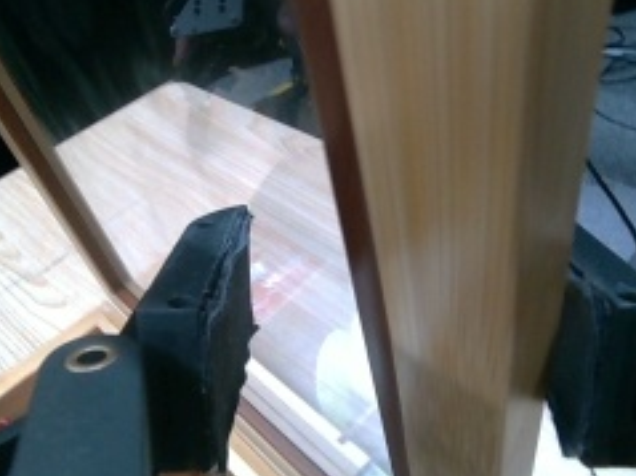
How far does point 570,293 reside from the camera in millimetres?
78

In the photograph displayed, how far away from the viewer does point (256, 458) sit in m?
0.23

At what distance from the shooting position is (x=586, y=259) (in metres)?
0.08

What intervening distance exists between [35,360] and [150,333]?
24.8 cm

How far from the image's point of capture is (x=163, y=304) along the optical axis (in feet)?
0.24

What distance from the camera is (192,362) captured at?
0.07m

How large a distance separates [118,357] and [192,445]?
0.056ft

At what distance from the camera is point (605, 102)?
1.54m

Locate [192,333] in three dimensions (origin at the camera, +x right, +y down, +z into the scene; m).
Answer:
(-0.015, 0.012, 0.071)

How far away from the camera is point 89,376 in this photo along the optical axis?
0.07 meters

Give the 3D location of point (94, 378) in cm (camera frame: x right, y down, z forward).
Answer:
(-2.4, 1.5, 6.4)

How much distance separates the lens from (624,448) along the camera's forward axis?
0.256 feet

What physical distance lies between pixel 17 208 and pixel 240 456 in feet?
1.24

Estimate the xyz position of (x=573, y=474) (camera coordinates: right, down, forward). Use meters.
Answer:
(0.122, 0.112, 0.278)

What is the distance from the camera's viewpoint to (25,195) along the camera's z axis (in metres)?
0.52
